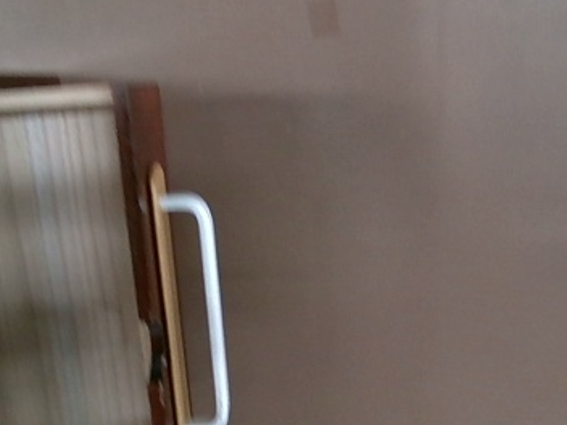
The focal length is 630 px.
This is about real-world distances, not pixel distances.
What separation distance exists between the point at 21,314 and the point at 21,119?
134 mm

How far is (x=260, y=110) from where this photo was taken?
21.30 inches

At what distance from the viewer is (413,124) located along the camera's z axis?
53.7cm

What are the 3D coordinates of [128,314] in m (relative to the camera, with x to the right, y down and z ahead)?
(-0.111, 0.073, 0.445)

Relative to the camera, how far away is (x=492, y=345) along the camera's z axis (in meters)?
0.577

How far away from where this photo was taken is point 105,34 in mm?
535

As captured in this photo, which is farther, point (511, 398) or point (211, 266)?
point (511, 398)

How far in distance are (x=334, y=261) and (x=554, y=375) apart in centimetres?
23.7

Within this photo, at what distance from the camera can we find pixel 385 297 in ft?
1.878

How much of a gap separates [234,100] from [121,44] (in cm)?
10.7

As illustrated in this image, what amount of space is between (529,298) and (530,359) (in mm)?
61

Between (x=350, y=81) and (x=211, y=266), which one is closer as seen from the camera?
(x=211, y=266)

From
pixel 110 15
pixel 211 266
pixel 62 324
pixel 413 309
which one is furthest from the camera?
pixel 413 309

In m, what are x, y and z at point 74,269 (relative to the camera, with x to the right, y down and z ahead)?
(-0.146, 0.040, 0.439)

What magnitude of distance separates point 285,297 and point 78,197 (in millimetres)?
226

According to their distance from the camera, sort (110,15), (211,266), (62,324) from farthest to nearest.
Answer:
(110,15) > (62,324) > (211,266)

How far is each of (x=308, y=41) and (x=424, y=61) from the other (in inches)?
3.89

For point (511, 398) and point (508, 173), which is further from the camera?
point (511, 398)

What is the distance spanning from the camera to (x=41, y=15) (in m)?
0.534

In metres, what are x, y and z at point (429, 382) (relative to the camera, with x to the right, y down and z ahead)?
(0.139, 0.162, 0.589)

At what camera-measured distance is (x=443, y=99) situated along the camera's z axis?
530 millimetres

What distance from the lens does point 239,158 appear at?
55.1 cm

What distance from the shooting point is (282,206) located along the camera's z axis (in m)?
0.559
